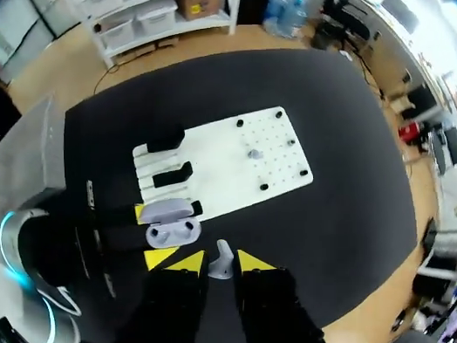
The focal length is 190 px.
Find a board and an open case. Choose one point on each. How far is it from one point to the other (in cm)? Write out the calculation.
Board: pixel (247, 180), depth ≈ 30.5 cm
Open case: pixel (170, 228), depth ≈ 15.5 cm
Gap across the image ≈ 9.6 cm
Depth gap = 30.5 - 15.5 = 15.0 cm
Total distance = √(gap across the image² + depth gap²) = √(9.6² + 15.0²) = 17.8 cm
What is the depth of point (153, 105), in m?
0.32
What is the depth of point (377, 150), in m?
0.35
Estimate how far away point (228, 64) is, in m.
0.35
